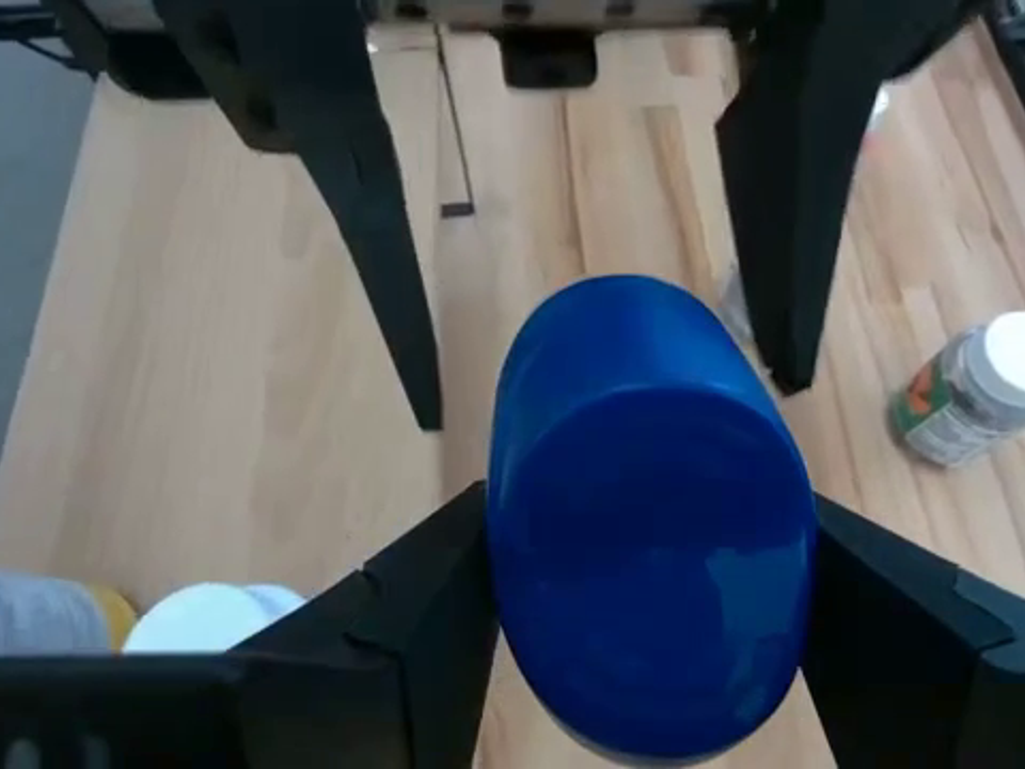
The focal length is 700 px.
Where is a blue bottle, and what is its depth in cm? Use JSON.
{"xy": [654, 524], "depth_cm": 7.9}
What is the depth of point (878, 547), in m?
0.081
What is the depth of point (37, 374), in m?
0.324
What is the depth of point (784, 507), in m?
0.080
